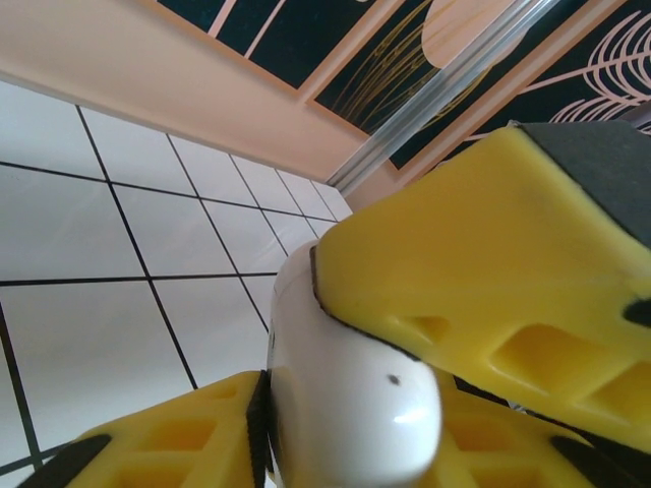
- farther one between the spot at (258, 319) and the white charging case at (346, 406): the spot at (258, 319)
- farthest of the spot at (162, 354) and the spot at (301, 89): the spot at (301, 89)
- farther target (the spot at (296, 163), the spot at (346, 29)): the spot at (296, 163)
